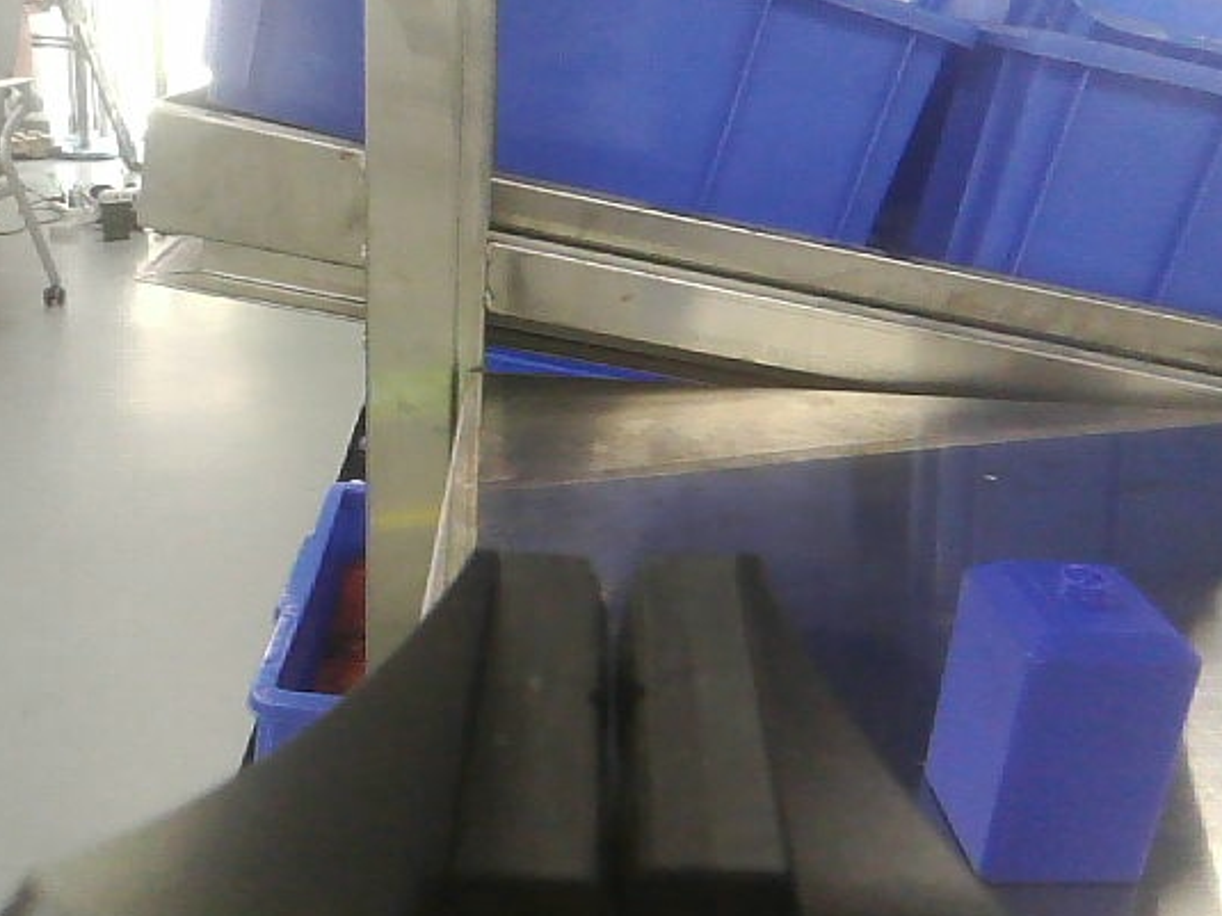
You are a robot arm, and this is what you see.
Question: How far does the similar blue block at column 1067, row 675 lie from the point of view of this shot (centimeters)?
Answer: 27.9 centimeters

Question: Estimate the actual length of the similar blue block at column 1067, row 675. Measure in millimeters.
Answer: 84 millimeters

